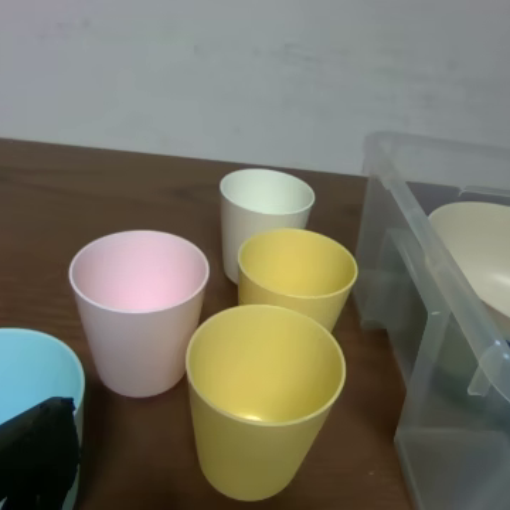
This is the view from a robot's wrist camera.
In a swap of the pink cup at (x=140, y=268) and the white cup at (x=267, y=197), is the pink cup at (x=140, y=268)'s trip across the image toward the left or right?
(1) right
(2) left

1

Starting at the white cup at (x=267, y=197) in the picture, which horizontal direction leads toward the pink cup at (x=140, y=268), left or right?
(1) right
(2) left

2

